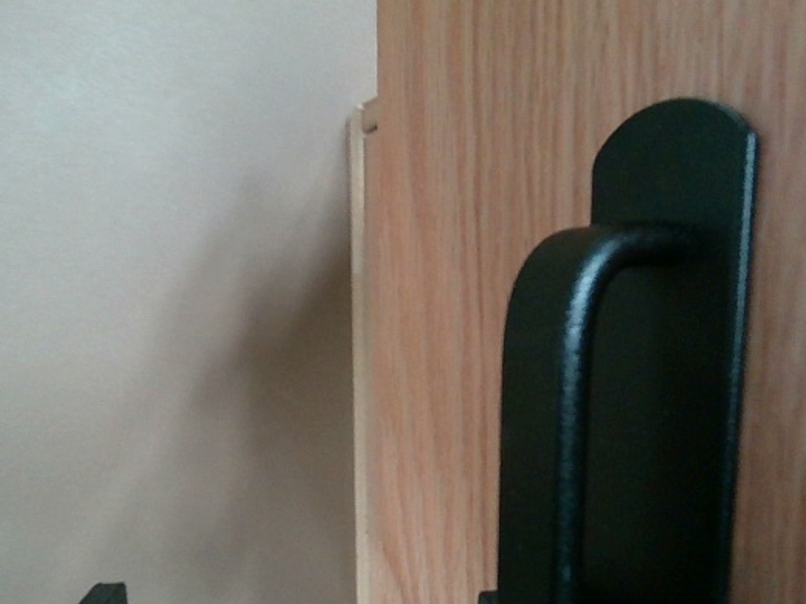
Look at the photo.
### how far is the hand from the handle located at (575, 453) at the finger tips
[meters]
Roughly 0.092 m

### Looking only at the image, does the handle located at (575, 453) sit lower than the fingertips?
No

